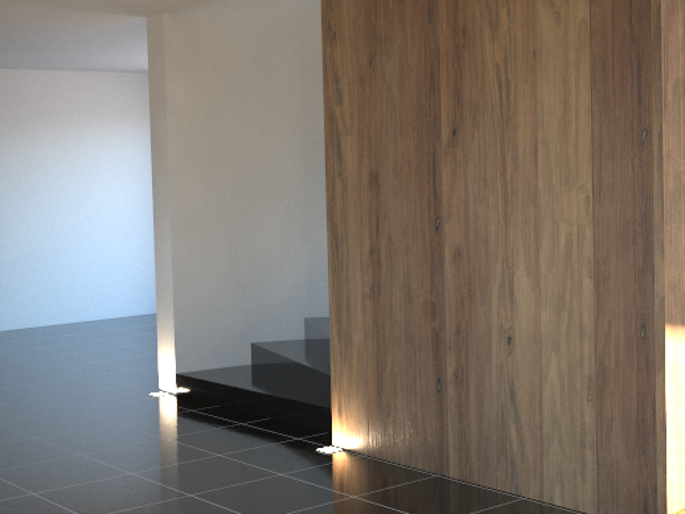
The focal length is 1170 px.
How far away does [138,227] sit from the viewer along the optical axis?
1291 cm

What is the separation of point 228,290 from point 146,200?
4.76m

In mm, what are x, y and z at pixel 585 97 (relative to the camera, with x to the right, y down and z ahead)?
(1059, -702, 5202)

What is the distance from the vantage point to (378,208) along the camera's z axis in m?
6.26

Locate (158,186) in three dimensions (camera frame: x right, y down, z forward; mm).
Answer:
(-1319, -501, 8303)

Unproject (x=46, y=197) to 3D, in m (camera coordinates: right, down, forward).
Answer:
(-3.11, -0.63, 12.16)

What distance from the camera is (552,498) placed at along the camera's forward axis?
5.51 meters

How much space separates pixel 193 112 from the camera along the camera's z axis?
8.26 m

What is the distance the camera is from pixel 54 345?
10798mm

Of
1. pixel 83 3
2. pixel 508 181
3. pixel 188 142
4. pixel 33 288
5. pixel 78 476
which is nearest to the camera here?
pixel 508 181

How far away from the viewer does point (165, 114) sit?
8.16 meters

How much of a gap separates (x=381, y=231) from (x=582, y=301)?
133cm

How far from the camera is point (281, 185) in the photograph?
860 cm

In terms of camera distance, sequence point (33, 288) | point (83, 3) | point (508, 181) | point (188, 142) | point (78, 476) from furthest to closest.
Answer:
point (33, 288), point (188, 142), point (83, 3), point (78, 476), point (508, 181)

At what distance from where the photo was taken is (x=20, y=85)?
11.9 meters

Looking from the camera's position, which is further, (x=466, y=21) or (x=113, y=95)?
(x=113, y=95)

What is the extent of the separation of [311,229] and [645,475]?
4028 mm

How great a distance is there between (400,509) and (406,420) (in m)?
0.81

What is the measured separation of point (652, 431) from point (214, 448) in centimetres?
262

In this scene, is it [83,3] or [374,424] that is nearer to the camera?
[374,424]

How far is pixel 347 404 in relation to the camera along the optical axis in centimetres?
657

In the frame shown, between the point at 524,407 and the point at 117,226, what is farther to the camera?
the point at 117,226

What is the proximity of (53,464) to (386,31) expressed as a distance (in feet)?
9.70
